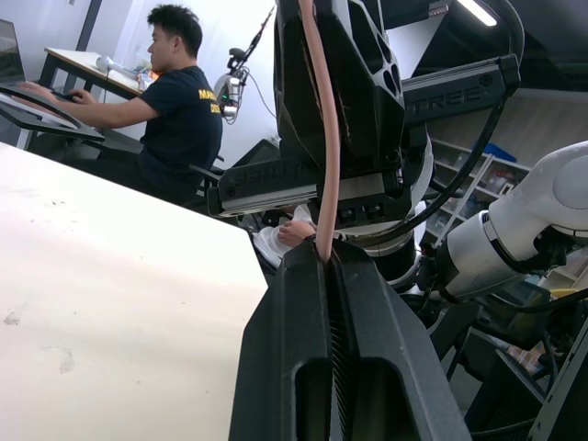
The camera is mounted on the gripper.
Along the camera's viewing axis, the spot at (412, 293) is 13 inches out.
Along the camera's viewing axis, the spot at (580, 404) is 9 inches out.
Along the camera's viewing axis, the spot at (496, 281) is 11 inches out.
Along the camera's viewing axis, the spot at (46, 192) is 18 inches out.
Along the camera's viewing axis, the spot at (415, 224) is 9 inches out.
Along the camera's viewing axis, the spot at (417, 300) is 12 inches out.
